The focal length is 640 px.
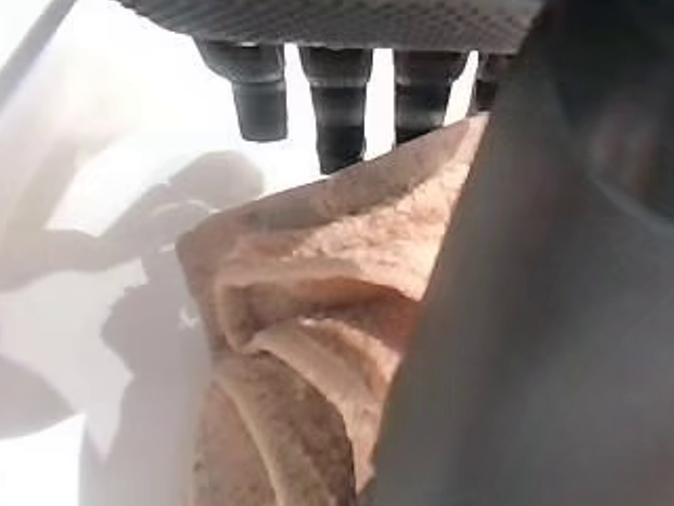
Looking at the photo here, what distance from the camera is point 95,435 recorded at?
15.5 cm

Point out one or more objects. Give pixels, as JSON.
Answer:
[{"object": "cloth", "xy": [304, 374]}]

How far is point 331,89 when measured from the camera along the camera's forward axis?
15.8 cm

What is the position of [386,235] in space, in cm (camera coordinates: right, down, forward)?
(1.1, -0.4, 14.3)

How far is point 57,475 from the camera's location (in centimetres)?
14.9

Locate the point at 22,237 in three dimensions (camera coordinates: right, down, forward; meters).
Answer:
(-0.082, -0.005, 0.174)

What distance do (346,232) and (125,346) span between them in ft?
0.213

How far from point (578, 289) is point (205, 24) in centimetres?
5.4

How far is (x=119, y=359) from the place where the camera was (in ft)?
0.541

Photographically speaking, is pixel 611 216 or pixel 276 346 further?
pixel 276 346

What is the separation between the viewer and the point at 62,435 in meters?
0.153

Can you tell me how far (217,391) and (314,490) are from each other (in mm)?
34

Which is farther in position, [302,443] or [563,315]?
[302,443]

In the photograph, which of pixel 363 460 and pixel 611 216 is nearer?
pixel 611 216

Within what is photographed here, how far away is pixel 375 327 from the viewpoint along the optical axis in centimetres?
13.3

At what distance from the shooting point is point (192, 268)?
16.3cm

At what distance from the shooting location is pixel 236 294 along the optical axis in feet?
0.497
